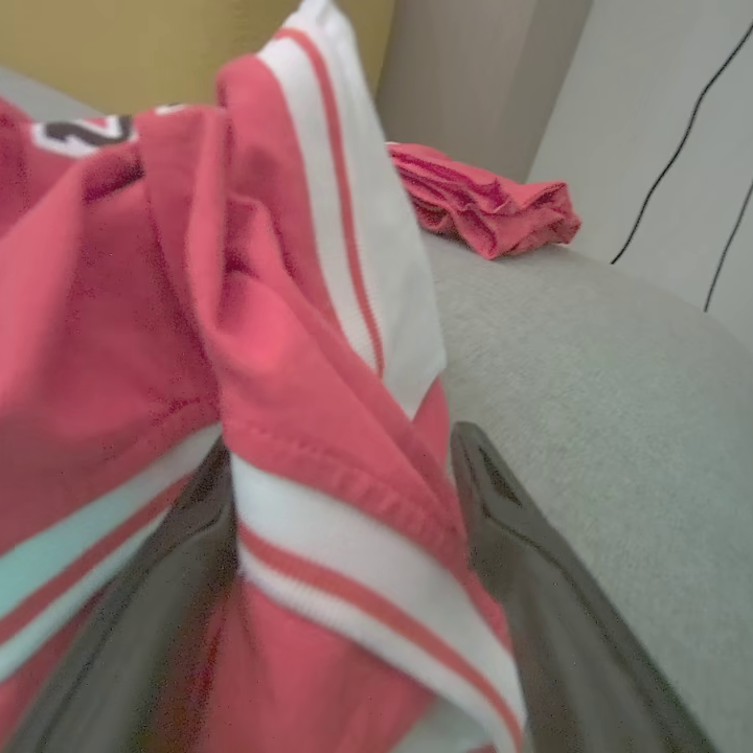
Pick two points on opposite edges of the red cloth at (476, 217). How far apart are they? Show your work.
True size ~ 4.8 cm
Edge pixels: (469, 244), (488, 172)
Size in pixels = sqrt((488 - 469)**2 + (244 - 172)**2) = 74 px
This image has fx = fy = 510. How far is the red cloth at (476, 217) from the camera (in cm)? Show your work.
Distance from the camera = focal length * true size / size in pixels = 510 * 4.8 / 74 = 33.1 cm
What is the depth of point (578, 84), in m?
0.805
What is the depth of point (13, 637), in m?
0.072
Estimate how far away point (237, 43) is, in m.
0.535
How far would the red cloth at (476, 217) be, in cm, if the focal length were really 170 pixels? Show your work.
Distance from the camera = focal length * true size / size in pixels = 170 * 4.8 / 74 = 11.0 cm
